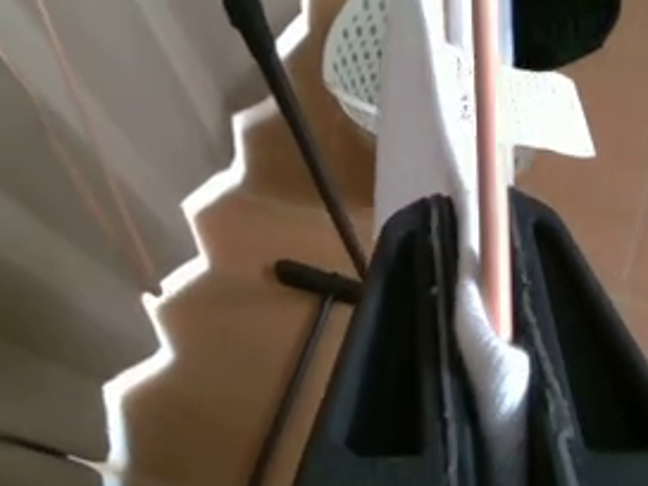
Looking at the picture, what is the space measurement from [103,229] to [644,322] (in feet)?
3.054

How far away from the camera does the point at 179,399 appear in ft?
4.795

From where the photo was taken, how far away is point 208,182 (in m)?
1.576

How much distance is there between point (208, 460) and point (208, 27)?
77.3cm

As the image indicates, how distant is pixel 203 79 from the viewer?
144.7 centimetres

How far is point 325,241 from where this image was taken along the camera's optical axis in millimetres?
1521

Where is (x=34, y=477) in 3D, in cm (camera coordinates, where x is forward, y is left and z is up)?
(131.2, 46.5, -38.4)

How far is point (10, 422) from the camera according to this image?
3.990 feet

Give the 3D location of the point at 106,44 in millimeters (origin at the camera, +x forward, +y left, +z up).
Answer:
(1182, 313, 292)

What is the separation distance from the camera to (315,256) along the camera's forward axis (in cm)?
151.4

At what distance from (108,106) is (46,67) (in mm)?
148

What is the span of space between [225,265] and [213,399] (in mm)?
266

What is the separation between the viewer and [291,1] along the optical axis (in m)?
1.704

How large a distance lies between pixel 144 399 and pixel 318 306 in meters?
0.365

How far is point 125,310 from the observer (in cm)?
143.0

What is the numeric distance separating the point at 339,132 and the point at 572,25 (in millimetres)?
564

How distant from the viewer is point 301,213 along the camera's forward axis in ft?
5.127

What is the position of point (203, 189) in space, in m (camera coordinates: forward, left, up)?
(1.574, 0.229, 0.105)
